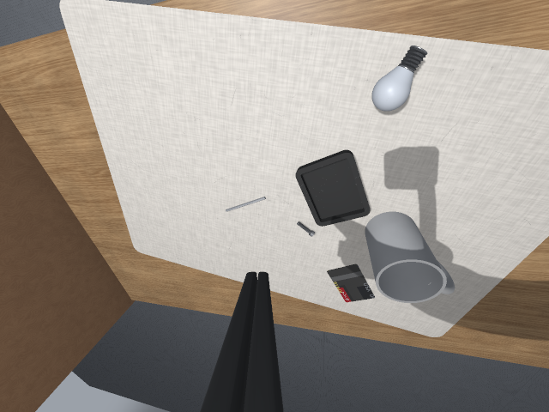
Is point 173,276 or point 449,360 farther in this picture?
point 449,360

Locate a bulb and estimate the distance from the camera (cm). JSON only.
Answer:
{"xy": [397, 81], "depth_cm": 19.3}

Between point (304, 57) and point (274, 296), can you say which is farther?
point (274, 296)

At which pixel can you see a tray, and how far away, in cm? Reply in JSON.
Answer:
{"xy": [333, 189], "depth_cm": 28.9}

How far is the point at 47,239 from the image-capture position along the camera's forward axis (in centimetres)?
41.6

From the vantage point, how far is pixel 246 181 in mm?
318

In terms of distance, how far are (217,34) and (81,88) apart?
22.9 centimetres

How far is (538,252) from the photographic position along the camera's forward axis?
0.889ft

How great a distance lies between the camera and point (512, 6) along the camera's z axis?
0.176 meters

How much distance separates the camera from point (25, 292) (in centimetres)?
38.7

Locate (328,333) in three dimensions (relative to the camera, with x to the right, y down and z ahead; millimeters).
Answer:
(374, 889, 1467)

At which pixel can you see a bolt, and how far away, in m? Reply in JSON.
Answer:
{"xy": [306, 229], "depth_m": 0.328}

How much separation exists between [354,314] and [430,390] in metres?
1.850

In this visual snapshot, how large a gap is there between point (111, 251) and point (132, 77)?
0.405 metres

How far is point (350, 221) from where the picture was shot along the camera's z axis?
311 millimetres

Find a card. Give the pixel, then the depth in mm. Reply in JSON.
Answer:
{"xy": [351, 283], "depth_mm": 371}

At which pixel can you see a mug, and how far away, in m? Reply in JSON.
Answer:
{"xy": [403, 245], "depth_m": 0.229}

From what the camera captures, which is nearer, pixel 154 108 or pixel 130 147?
pixel 154 108

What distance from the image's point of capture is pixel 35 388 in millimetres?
403

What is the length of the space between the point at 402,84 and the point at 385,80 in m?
0.016

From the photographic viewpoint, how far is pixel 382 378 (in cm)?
158.7

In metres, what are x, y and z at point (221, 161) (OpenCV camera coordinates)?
(-0.078, -0.065, 0.312)
